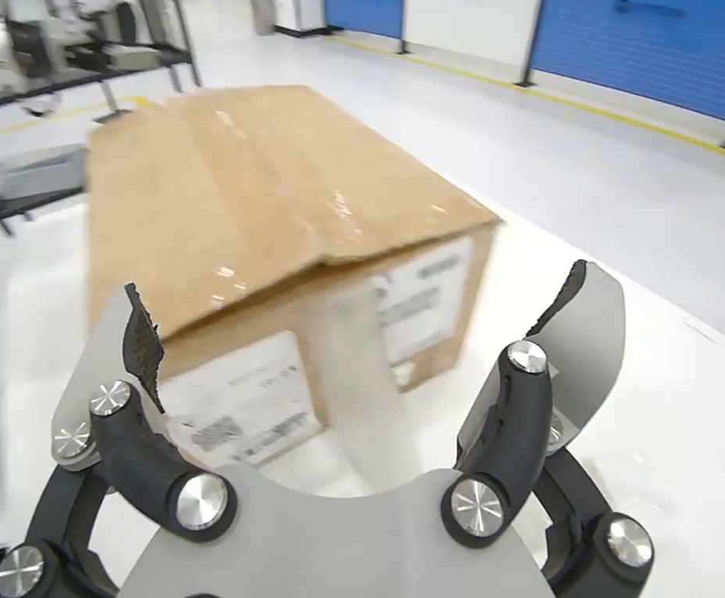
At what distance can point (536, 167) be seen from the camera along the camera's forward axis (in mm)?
1923

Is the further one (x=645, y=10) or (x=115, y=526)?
(x=645, y=10)

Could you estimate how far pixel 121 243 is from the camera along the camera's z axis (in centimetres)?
23.2

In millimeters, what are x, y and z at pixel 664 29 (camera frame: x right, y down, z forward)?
(1790, -1563, 1938)

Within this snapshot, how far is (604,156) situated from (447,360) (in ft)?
7.29

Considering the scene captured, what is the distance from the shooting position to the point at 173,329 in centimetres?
17.8

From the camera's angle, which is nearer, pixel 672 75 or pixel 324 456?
pixel 324 456

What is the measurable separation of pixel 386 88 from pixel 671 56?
188.3cm

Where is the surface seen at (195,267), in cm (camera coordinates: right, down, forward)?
(-9.4, -1.6, 20.4)

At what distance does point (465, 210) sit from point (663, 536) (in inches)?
10.04

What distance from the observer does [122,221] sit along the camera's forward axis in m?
0.25

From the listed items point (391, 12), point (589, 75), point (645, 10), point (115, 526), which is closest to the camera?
point (115, 526)

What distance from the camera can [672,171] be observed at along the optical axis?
184.2cm

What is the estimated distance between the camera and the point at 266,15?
407.1cm

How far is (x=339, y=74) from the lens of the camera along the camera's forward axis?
3024 mm

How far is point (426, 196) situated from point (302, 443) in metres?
0.21

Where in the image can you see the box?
(248,199)

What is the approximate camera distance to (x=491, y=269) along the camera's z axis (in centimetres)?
43.2
